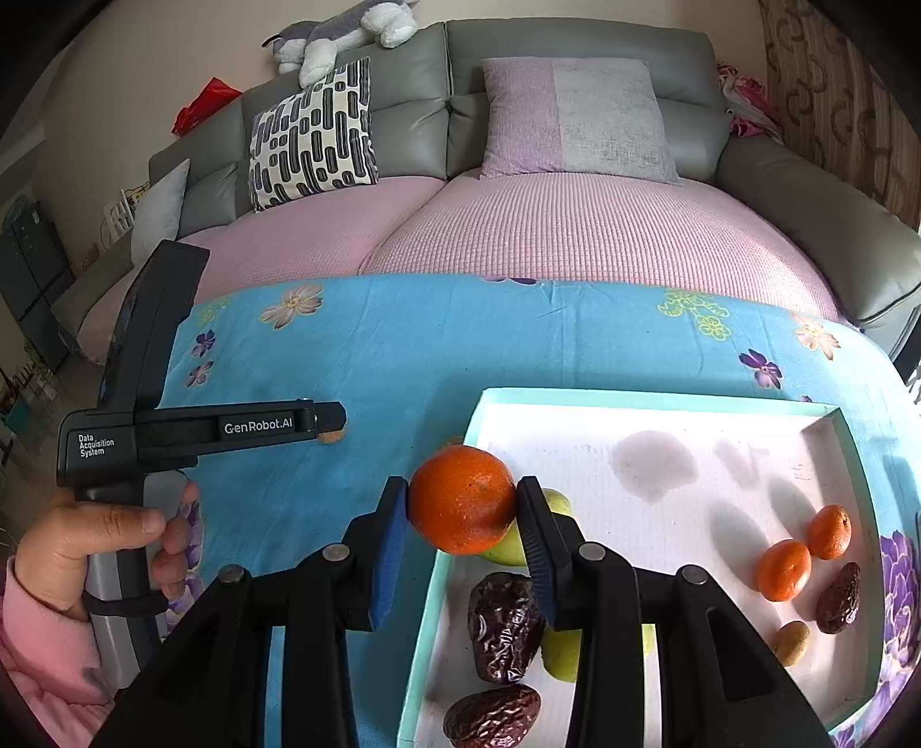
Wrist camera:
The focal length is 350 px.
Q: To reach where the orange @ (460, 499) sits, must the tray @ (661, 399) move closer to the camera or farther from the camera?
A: closer
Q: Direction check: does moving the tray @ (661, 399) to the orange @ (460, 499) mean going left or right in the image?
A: left
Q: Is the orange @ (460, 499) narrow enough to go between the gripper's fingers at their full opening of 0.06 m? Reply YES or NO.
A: YES
